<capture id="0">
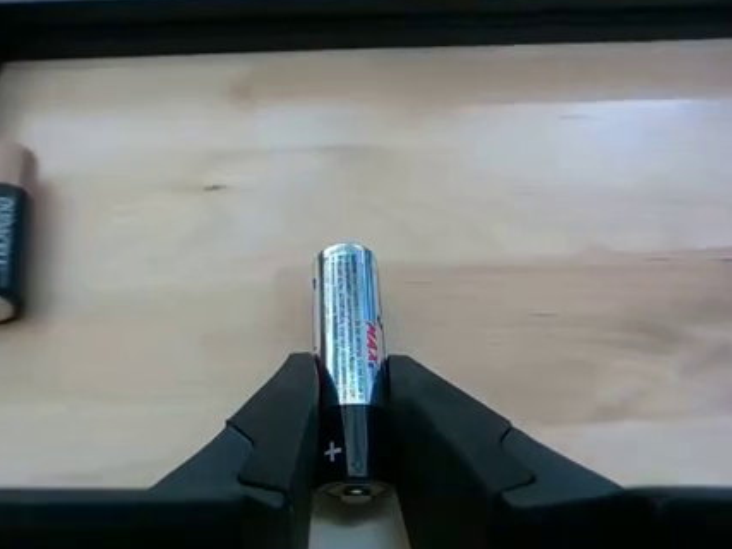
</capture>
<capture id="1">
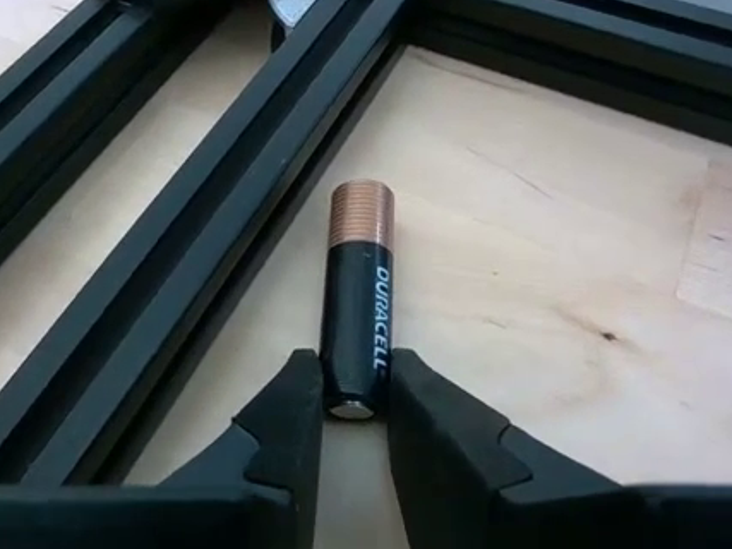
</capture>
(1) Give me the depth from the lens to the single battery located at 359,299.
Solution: roughly 10.0 centimetres
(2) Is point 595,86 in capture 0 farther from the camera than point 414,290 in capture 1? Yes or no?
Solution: yes
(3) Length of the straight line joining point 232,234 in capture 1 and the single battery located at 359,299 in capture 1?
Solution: roughly 2.5 centimetres
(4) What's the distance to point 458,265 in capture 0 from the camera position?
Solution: roughly 14.0 centimetres
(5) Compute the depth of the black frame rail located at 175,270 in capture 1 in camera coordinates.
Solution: roughly 9.3 centimetres
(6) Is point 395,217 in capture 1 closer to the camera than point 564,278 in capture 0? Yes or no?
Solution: yes
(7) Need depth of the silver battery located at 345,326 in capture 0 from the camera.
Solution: roughly 10.6 centimetres
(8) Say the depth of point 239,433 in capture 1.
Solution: roughly 7.0 centimetres
